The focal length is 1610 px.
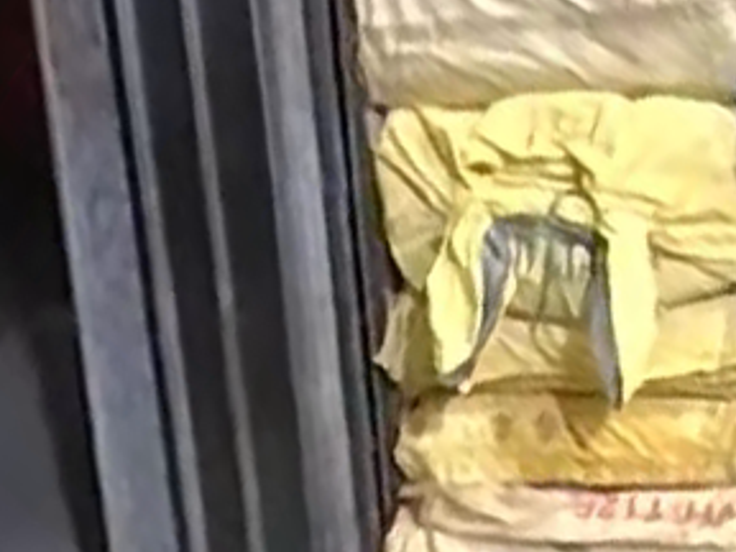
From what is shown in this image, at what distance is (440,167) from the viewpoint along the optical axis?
1616 millimetres

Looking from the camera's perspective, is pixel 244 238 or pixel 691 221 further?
pixel 244 238

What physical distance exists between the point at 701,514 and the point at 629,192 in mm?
327

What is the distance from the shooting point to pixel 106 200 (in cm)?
177.6

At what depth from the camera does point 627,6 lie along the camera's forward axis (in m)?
1.554

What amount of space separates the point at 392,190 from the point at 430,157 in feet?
0.194

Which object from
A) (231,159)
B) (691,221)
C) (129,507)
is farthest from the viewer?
(129,507)

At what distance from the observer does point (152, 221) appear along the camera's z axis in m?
1.760

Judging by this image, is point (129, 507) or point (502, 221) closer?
point (502, 221)

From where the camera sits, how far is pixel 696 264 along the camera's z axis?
153.6cm

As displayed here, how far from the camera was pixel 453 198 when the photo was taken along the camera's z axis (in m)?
1.557

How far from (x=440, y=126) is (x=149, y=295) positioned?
1.311 feet

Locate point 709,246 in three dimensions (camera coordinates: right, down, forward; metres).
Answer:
(0.330, -0.028, 1.534)

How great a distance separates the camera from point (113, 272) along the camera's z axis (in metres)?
1.804

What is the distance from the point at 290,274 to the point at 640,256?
1.244 feet

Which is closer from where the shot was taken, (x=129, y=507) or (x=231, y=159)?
(x=231, y=159)

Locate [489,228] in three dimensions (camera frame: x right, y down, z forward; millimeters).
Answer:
(116, -45, 1542)

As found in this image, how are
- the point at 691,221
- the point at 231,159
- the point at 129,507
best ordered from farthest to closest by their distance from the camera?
the point at 129,507 → the point at 231,159 → the point at 691,221

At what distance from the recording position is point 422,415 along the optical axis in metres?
1.672

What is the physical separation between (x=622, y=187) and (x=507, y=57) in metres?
0.169

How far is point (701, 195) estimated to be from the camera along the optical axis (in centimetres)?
151.7

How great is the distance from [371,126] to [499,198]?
0.556 ft

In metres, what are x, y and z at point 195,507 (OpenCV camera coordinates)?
(-0.192, 0.259, 1.835)
